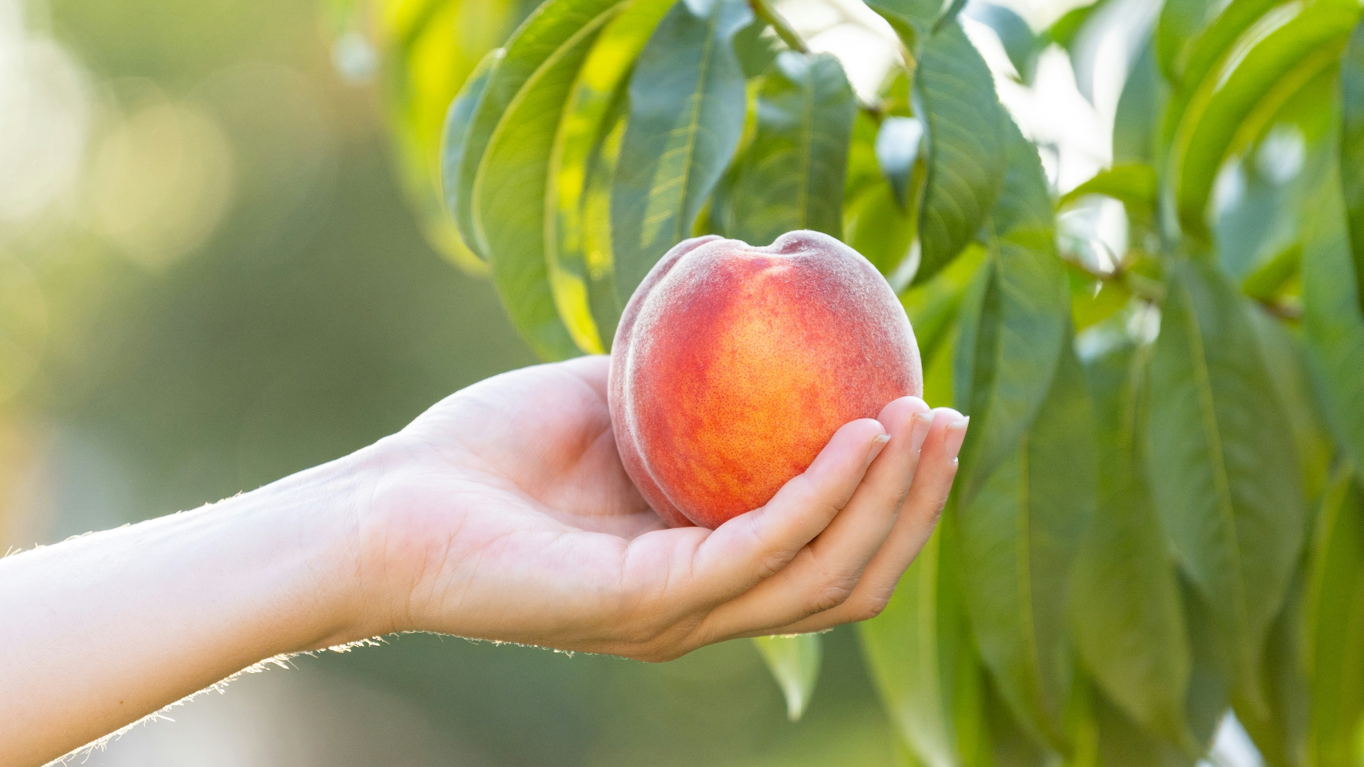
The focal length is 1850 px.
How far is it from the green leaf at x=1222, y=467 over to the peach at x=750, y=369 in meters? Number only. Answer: 0.131
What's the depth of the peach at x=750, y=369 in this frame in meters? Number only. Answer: 0.416
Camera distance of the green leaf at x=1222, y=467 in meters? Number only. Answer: 0.466
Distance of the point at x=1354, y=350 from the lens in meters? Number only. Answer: 0.456
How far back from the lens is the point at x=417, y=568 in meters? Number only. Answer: 0.414
